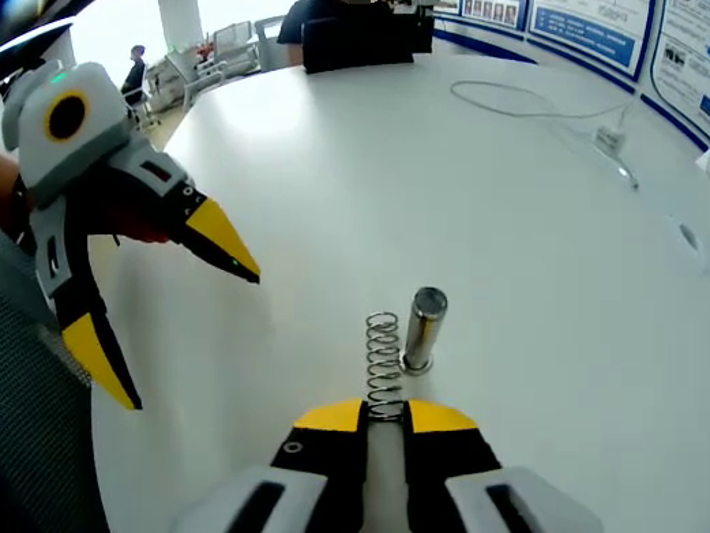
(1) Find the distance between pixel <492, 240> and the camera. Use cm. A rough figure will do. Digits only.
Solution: 17
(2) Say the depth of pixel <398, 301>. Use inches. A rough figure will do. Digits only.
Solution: 6
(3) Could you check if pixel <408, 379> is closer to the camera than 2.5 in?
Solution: No.
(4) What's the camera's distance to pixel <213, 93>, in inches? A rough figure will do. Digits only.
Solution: 19
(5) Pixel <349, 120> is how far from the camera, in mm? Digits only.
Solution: 300
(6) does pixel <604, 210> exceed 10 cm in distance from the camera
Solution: Yes.
